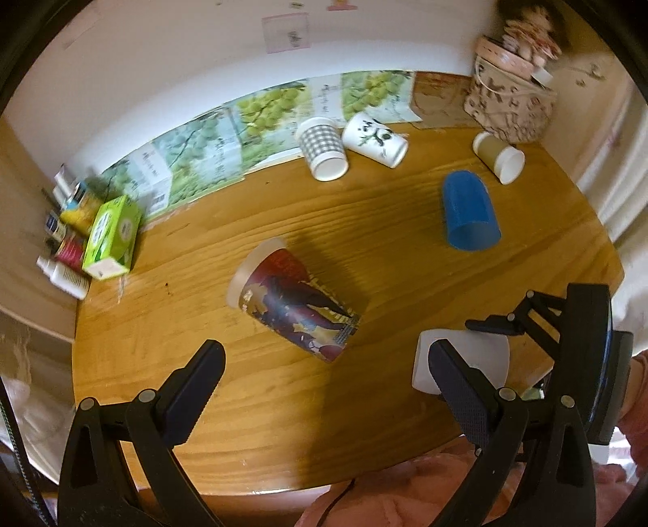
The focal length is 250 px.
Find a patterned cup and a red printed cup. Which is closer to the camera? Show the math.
Patterned cup: pixel (318, 138), depth: about 31.4 cm
Red printed cup: pixel (273, 288), depth: about 20.6 cm
Comparison: 20.6 < 31.4
Answer: red printed cup
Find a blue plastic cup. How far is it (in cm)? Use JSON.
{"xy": [471, 222], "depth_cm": 23.9}
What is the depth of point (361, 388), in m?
0.231
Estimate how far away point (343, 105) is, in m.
0.404
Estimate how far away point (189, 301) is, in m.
0.288
